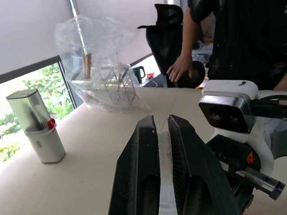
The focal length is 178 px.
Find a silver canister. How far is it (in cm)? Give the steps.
Pixel: (37, 126)
Edges: (20, 91), (58, 161)
Apparent size = √((58 - 20)² + (161 - 91)²) = 80 px
Actual size ≈ 19.8 cm
Depth = focal length × actual size / apparent size = 178 × 19.8 / 80 = 44.1 cm
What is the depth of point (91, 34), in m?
0.543
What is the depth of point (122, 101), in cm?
61.7
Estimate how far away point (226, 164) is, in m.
0.159
